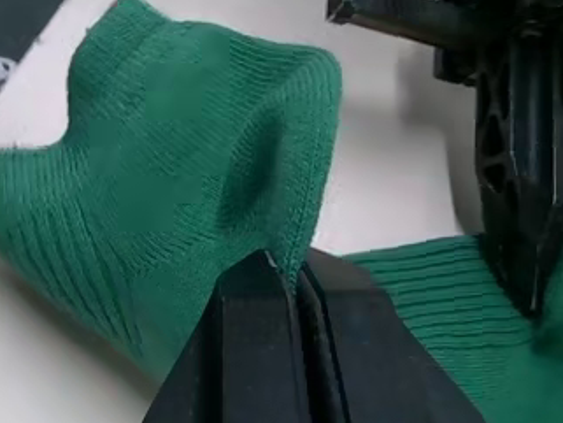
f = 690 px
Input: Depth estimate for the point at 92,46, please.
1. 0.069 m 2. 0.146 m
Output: 2. 0.146 m
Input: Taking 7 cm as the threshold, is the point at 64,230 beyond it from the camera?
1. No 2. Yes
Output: 2. Yes
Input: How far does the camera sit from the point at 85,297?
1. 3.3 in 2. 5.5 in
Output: 2. 5.5 in
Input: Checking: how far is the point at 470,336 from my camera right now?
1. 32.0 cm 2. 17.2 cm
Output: 2. 17.2 cm
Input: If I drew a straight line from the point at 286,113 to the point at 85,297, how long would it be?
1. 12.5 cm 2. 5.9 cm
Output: 2. 5.9 cm
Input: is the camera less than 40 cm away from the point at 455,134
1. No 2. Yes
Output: 2. Yes
